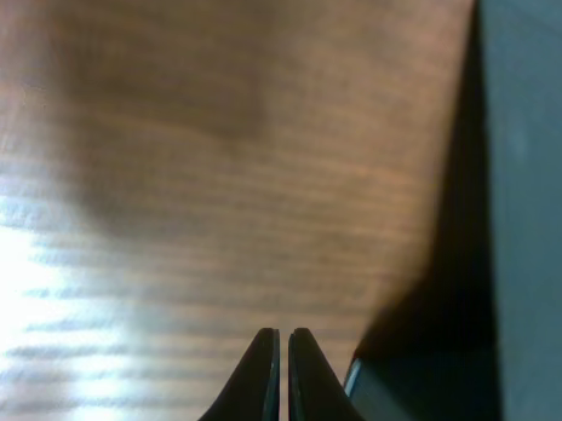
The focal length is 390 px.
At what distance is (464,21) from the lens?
0.150 meters

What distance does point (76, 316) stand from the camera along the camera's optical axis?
0.409 feet

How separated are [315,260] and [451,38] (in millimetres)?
101

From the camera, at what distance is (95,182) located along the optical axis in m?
0.114

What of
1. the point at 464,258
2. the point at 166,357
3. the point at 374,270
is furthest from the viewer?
the point at 464,258

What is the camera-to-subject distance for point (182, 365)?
0.148m

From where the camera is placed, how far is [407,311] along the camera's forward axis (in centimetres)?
19.4

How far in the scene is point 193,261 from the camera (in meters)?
0.136

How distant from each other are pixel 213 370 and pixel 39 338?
0.209 feet

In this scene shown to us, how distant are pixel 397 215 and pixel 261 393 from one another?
122mm

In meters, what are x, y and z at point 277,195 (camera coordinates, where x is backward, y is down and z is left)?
(-0.141, -0.005, 0.001)

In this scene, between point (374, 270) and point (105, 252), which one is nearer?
point (105, 252)

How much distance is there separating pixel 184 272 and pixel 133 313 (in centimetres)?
2.2

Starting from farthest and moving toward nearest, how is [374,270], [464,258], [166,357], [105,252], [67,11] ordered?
1. [464,258]
2. [374,270]
3. [166,357]
4. [105,252]
5. [67,11]

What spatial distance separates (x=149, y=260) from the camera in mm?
129

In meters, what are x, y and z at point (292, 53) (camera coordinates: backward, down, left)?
(-0.126, -0.050, -0.004)

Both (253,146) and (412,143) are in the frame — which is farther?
(412,143)

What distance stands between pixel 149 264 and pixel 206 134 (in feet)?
0.152

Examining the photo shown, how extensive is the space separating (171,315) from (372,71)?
4.43 inches

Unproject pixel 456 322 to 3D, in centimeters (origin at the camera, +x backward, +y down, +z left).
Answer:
(-21.4, 6.1, -9.5)

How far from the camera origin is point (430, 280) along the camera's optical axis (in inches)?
7.61

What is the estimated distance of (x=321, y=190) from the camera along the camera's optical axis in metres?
0.148

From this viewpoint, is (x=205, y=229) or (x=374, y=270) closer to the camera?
(x=205, y=229)
